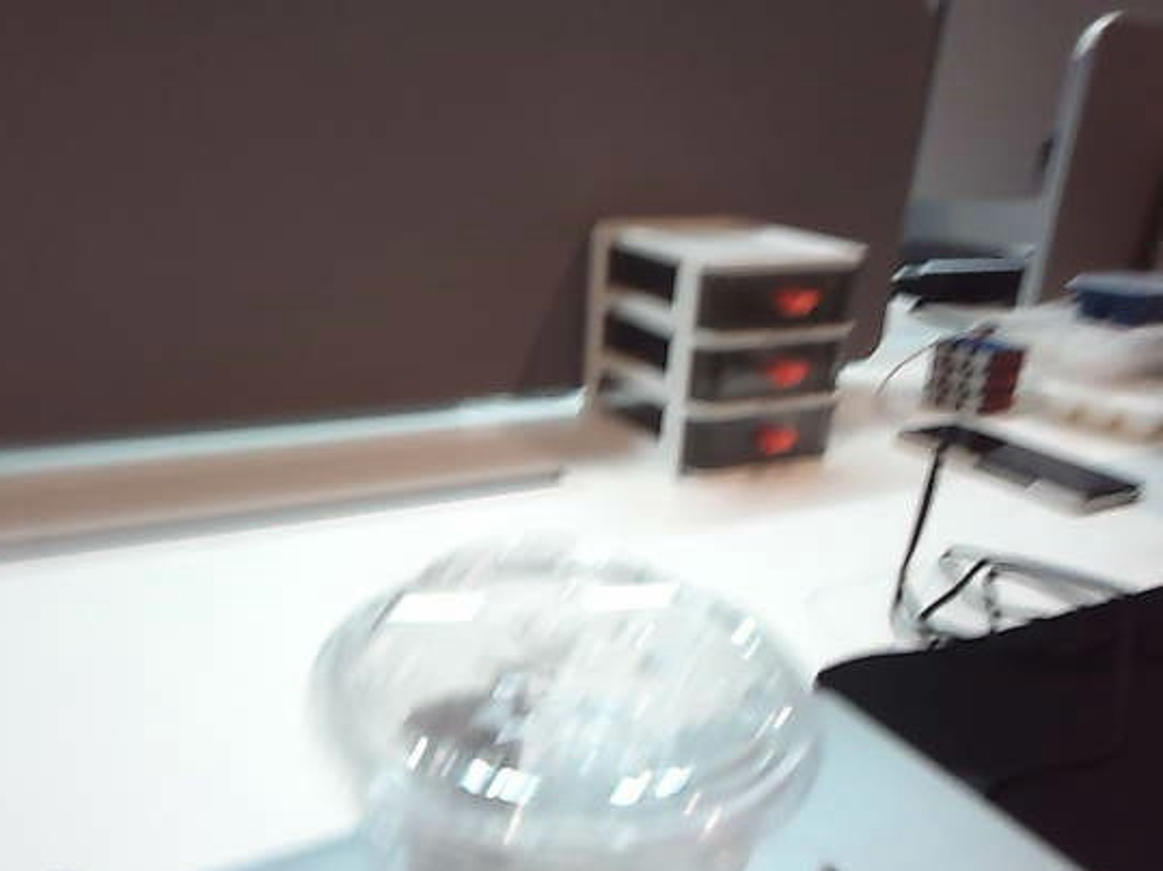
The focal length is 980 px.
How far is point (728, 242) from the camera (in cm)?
69.5
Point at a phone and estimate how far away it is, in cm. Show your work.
Position in the image: (1082, 486)
Opposite edges: (904, 429), (1127, 502)
Span in the image = √((1127 − 904)² + (502 − 429)²) = 235 px
True span ≈ 17.1 cm
Distance = focal length × true span ÷ span in the image = 980 × 17.1 ÷ 235 = 71.3 cm
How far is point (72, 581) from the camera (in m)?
0.505
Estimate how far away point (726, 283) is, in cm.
63.4
